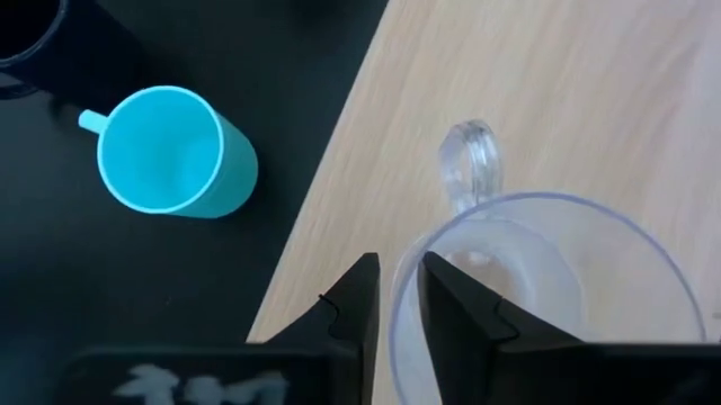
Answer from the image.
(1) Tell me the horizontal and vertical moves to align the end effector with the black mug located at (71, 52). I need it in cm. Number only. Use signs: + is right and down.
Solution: -24, -7
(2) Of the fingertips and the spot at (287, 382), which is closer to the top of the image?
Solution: the fingertips
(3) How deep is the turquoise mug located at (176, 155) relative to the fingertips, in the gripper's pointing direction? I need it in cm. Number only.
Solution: 21
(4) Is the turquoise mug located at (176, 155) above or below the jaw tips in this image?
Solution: above
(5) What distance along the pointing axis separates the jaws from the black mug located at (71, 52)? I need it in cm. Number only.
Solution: 20
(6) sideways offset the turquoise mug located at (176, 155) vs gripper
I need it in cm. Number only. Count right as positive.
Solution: -17
